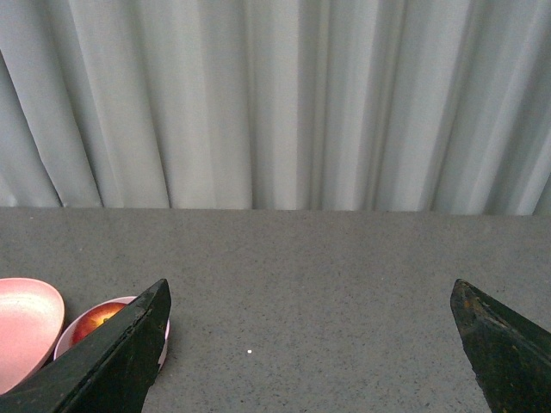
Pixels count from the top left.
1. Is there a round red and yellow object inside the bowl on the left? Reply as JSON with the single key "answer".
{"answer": "yes"}
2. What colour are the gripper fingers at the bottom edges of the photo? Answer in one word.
Black
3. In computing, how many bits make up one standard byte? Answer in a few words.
Eight bits
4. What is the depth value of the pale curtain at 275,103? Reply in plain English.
The camera is 62.0 cm from the pale curtain at 275,103.
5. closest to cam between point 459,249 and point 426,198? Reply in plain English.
Point 459,249 is closer to the camera.
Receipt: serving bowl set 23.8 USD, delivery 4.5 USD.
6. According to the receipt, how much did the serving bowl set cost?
23.8 USD
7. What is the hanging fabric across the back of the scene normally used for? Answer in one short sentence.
It is used to cover a window and block light or give privacy.
